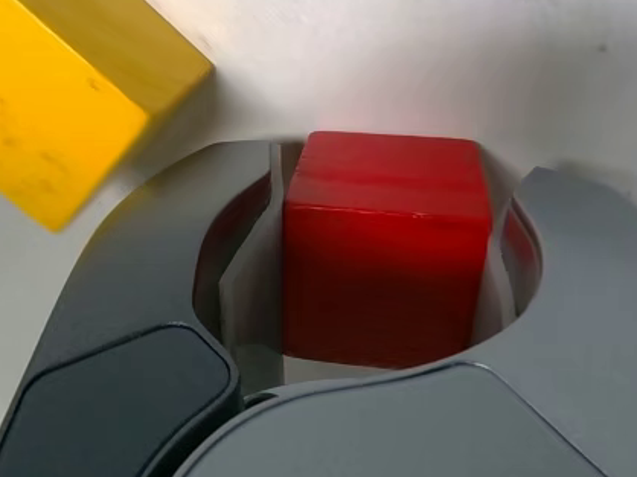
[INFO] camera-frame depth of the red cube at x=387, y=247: 11.0 cm
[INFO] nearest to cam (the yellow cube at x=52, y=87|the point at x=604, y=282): The point at x=604, y=282
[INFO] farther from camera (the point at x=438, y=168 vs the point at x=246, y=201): The point at x=438, y=168
